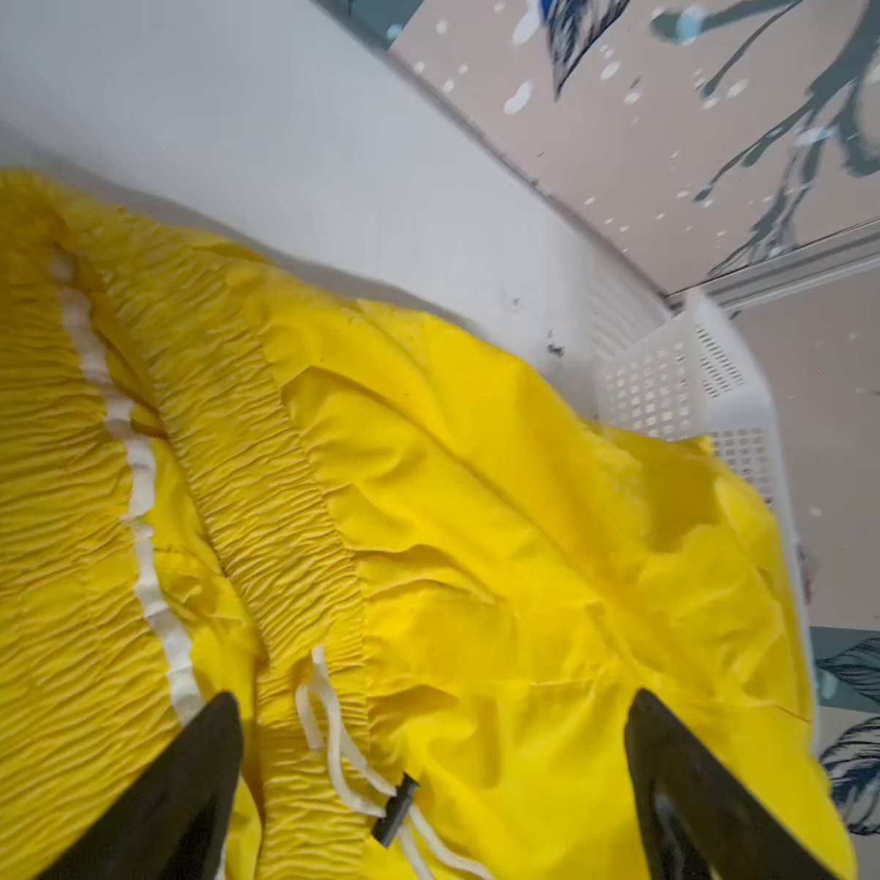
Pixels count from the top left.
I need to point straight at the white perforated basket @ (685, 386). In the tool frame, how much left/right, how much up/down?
8.3 inches to the right, then 2.5 inches down.
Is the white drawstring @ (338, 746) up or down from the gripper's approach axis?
Down.
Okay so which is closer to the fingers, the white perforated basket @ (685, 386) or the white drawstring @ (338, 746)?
The white drawstring.
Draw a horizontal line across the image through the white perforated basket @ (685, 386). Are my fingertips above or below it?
Below.
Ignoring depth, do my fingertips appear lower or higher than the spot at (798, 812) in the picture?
Higher.
